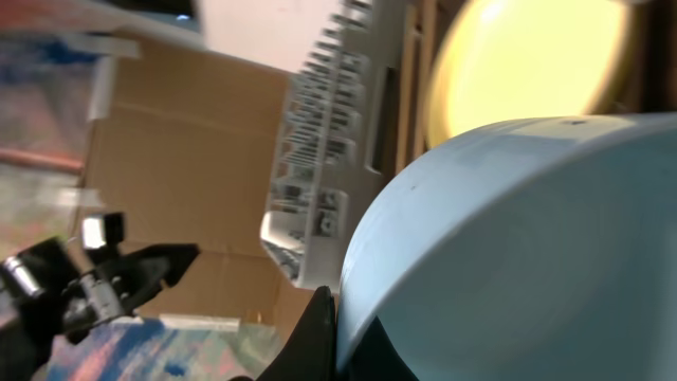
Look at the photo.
The camera sees the surface at column 566, row 354 at a depth of four inches.
The camera sees the surface at column 167, row 170 at a depth of forty inches.
The camera sees the surface at column 326, row 138 at a depth of eighteen inches.
The camera sees the surface at column 112, row 161 at a depth of thirty-eight inches.
The camera sees the surface at column 421, row 98 at a depth of sixteen inches.
The camera sees the surface at column 186, row 150 at a depth of forty inches.
The real-world distance between the surface at column 112, row 161 and the surface at column 566, row 354 is approximately forty-four inches.
The surface at column 548, row 49 lies at roughly nine inches from the camera.
